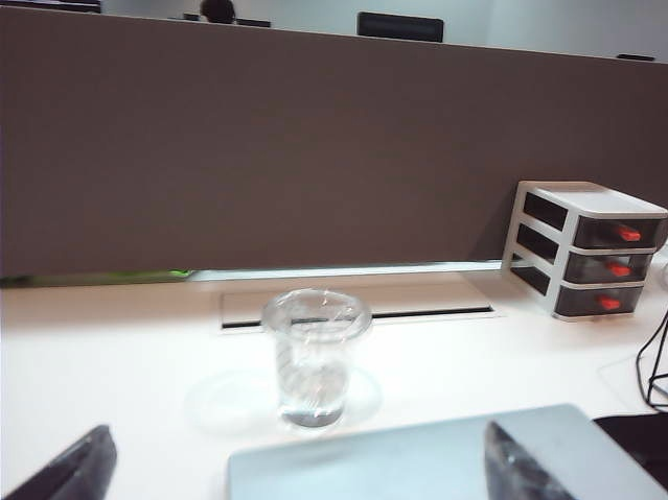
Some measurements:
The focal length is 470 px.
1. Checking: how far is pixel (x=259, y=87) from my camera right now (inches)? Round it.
23
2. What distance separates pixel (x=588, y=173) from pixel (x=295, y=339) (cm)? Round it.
59
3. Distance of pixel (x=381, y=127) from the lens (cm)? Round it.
64
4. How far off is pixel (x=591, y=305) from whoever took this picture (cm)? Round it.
64
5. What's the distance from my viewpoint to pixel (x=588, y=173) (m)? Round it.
0.73
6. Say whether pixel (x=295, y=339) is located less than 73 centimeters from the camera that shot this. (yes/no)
Yes
